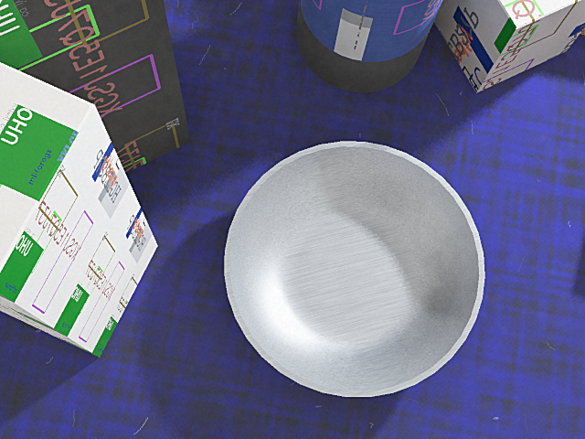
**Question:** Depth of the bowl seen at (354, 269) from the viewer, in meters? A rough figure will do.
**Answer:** 0.46

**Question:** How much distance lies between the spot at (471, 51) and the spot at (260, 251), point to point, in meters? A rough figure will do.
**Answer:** 0.17

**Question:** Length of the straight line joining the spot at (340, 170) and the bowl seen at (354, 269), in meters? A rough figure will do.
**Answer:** 0.05

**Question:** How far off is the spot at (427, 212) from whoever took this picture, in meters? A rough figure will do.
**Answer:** 0.46

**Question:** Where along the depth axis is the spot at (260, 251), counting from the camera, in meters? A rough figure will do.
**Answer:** 0.45

